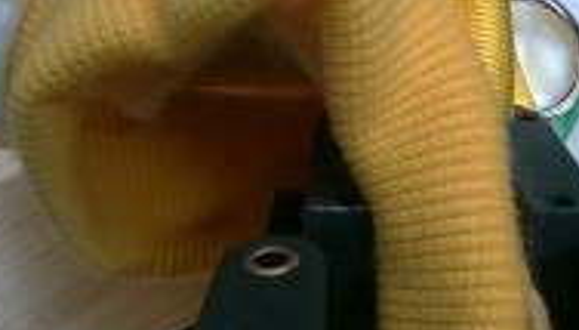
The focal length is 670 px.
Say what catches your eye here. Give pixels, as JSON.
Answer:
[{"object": "metal ring", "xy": [552, 50]}]

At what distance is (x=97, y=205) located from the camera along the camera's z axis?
105 mm

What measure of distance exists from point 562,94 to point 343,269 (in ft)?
0.180

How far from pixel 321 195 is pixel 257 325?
0.79 inches

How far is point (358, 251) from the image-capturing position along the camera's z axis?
0.078m

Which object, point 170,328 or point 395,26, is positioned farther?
point 170,328

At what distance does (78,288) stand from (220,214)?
104 mm

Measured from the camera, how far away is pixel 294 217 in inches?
3.52

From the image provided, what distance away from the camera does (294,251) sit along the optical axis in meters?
0.074

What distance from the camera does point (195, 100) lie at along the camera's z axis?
0.107m

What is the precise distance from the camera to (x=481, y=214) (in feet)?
0.219

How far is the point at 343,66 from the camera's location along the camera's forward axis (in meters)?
0.072

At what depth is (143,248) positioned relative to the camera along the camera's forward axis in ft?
0.373

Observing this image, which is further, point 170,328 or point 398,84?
point 170,328

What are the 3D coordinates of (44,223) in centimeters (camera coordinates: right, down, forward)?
(-7.3, 1.7, 21.1)

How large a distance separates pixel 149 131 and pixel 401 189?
0.047 meters

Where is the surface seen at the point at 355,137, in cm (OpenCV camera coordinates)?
(0.7, -0.3, 7.3)

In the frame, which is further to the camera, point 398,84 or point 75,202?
point 75,202
